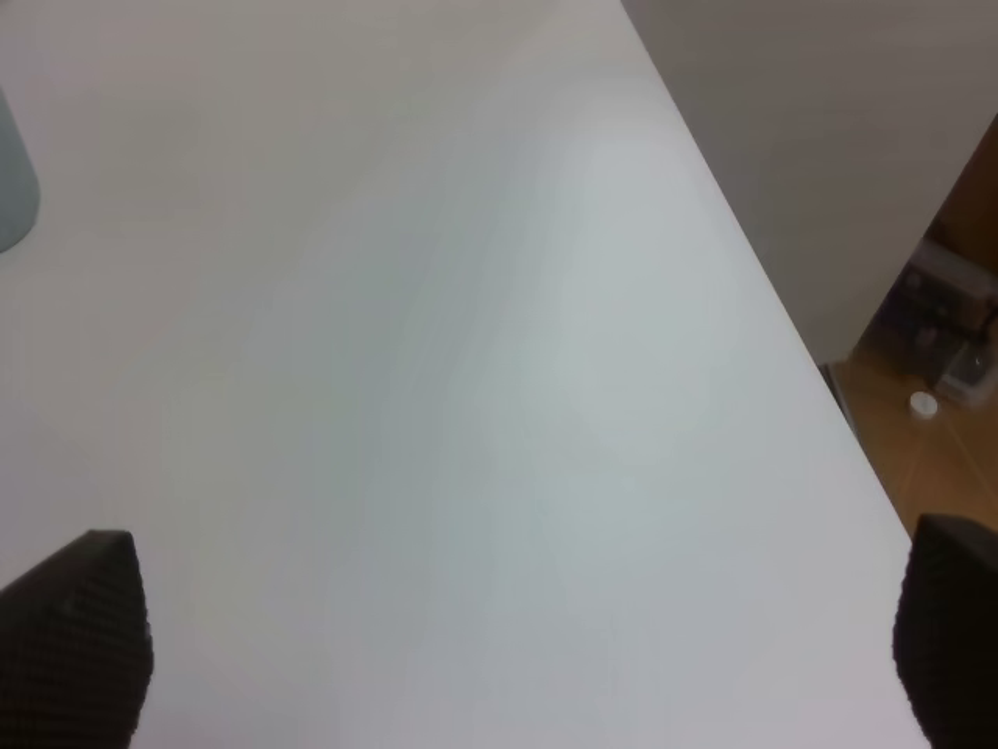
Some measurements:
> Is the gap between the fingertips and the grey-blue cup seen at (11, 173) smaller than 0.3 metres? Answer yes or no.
No
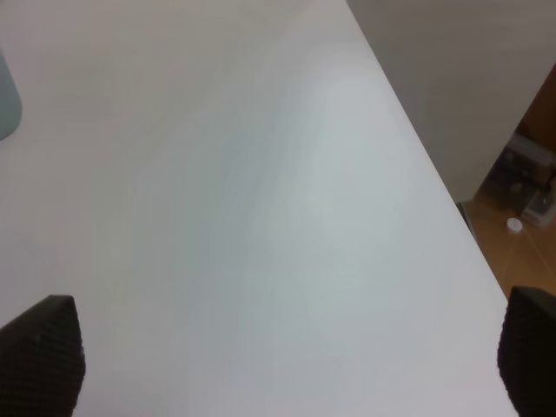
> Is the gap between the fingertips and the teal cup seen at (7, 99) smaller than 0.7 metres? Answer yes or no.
Yes
